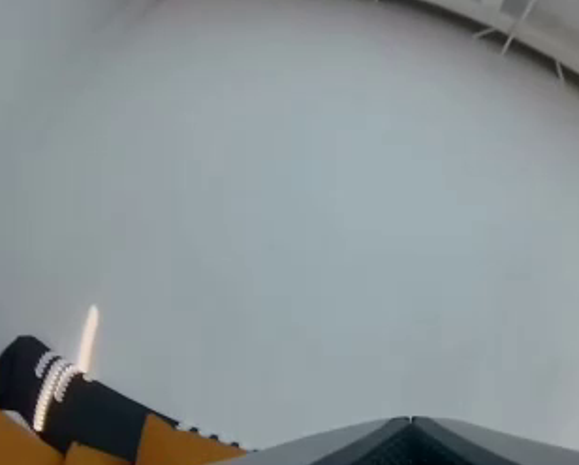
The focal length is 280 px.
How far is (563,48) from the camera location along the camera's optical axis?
36.15 inches

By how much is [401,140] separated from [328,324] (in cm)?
73.6

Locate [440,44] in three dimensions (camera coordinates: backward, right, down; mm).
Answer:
(-1224, 675, -1014)

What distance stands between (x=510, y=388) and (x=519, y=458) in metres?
0.97

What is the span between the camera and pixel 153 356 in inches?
36.04

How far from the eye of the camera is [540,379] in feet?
2.01

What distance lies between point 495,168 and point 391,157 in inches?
16.85

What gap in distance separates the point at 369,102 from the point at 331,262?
0.69m

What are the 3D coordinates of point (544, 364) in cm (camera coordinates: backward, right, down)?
(-62.5, 83.2, 44.6)

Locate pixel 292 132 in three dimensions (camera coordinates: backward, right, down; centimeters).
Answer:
(-111.6, -0.2, -37.7)

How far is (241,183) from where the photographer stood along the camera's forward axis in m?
1.07

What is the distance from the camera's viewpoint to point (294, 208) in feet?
3.28

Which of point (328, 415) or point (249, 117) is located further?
point (249, 117)

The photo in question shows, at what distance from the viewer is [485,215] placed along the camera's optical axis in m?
0.86

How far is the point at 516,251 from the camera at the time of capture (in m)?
0.79

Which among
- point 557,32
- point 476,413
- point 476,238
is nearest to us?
point 476,413

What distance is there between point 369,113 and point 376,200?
0.39 meters

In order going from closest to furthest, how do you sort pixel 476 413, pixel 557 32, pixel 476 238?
pixel 476 413 → pixel 476 238 → pixel 557 32

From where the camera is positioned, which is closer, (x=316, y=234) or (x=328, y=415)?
(x=328, y=415)

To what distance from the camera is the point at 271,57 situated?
130.4 cm

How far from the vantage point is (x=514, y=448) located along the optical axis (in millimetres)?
44

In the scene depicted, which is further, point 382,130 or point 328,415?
point 382,130

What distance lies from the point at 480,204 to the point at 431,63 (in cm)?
77.9
